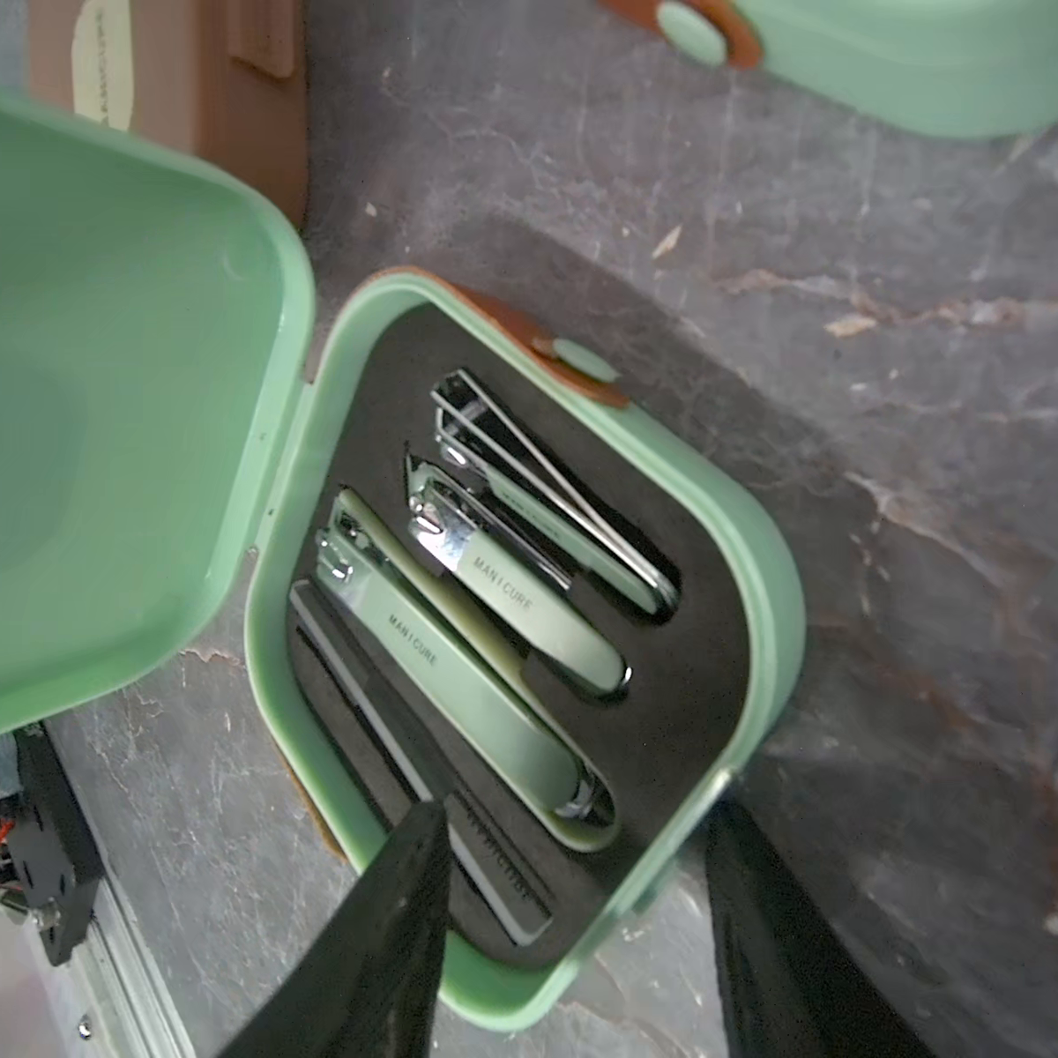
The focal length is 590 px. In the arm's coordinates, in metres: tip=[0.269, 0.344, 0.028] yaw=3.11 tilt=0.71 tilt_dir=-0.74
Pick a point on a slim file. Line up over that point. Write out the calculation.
Slim file: pixel (393, 732)
Going straight down, the gripper lands at: (610, 831)
Gap right in the image ≈ -0.052 m
Gap up in the image ≈ 0.006 m
Image right, in the arm's axes = (cos(yaw), sin(yaw)) = (cos(3.11), sin(3.11)) = (-1.000, 0.032)
Image up, in the arm's axes = (-sin(yaw), cos(yaw)) = (-0.032, -1.000)
Move = gap right × image right + gap up × image up = -0.052 × (-1.000, 0.032) + 0.006 × (-0.032, -1.000) = (0.052, -0.008) m
New position = tip + move = (0.269, 0.344) + (0.052, -0.008) = (0.321, 0.336) m
Distance to move = √(0.052² + (-0.008)²) = 0.053 m
Lined up already (within 0.02 m)? 0.053 ≥ 0.02, so no
